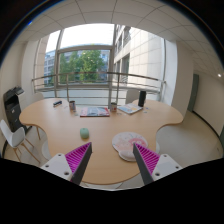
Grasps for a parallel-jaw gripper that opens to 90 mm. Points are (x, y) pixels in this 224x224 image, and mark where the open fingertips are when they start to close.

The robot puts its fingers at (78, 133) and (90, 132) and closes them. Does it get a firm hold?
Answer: Yes

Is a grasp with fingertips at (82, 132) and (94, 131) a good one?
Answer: No

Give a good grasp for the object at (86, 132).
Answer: [[78, 134], [90, 133]]

